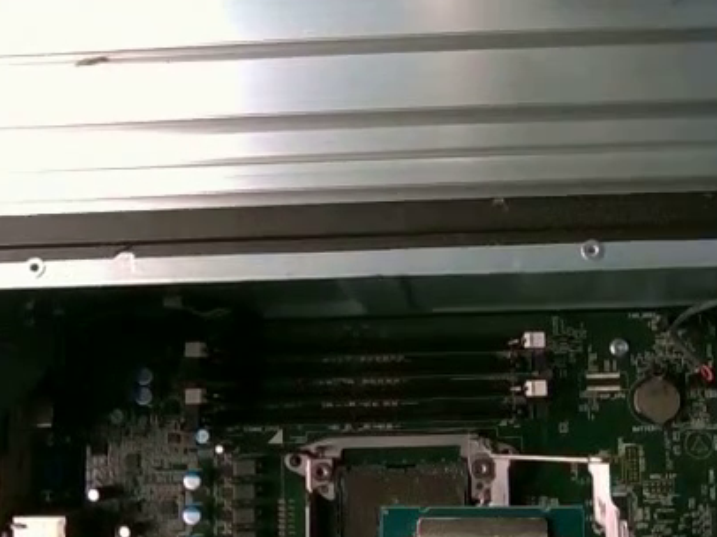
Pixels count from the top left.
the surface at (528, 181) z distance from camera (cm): 34.5
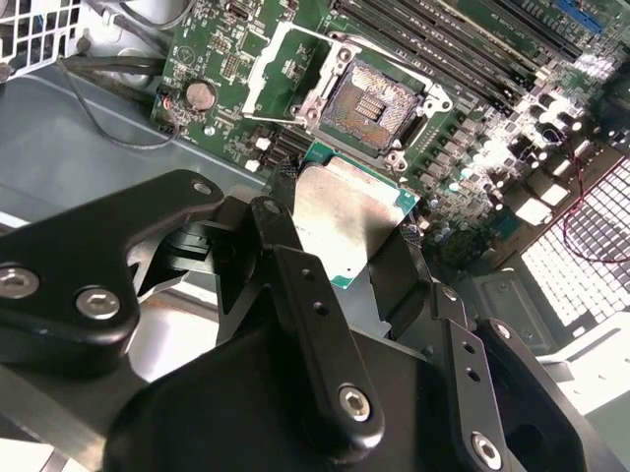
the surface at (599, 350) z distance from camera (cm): 23.0
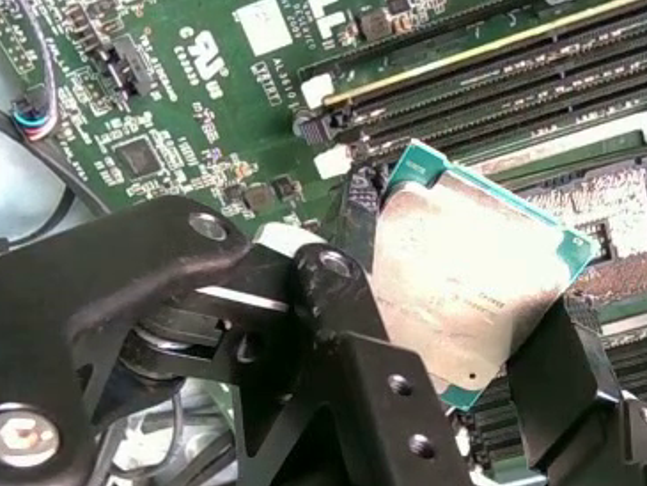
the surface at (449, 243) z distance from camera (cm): 14.1
